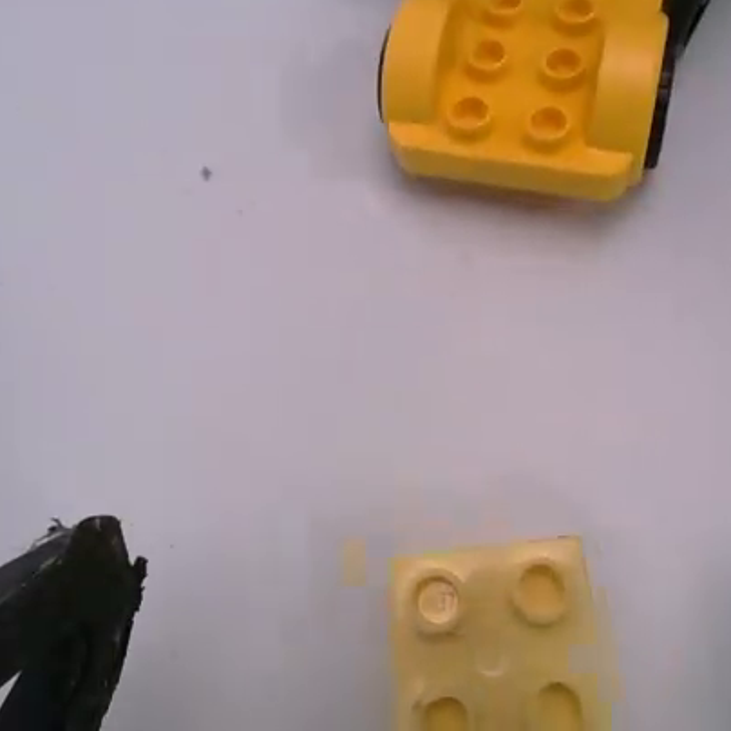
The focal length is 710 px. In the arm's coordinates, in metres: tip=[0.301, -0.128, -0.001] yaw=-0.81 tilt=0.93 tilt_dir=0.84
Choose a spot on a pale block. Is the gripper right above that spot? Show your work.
Pale block: at (487, 639)
Where the gripper would land: (485, 575)
Gap right in the picture ≈ 0.000 m
Gap up in the picture ≈ -0.008 m
Picture right, in the arm's axes = (cos(yaw), sin(yaw)) = (cos(-0.81), sin(-0.81)) = (0.689, -0.724)
Picture up, in the arm's axes = (-sin(yaw), cos(yaw)) = (0.724, 0.689)
Move = gap right × picture right + gap up × picture up = 0.000 × (0.689, -0.724) + (-0.008) × (0.724, 0.689) = (-0.006, -0.006) m
Target = tip + move = (0.301, -0.128) + (-0.006, -0.006) = (0.295, -0.134) m
Length of the move = √((-0.006)² + (-0.006)²) = 0.008 m
Lined up (within 0.02 m)? 0.008 < 0.02, so yes
